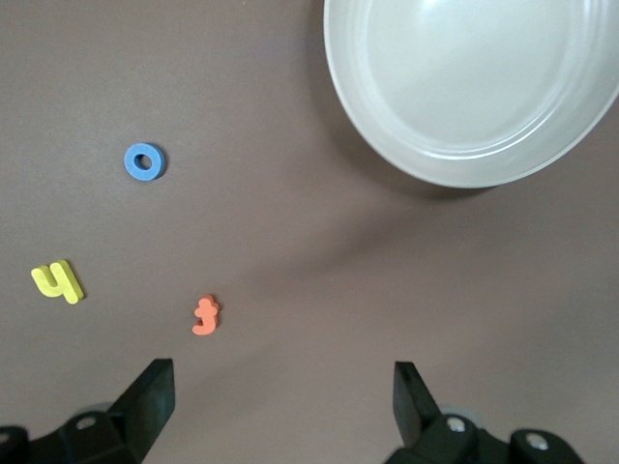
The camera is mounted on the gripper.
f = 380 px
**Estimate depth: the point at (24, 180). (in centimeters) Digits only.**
26

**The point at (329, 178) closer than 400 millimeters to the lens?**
yep

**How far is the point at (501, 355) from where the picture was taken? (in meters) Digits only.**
0.31

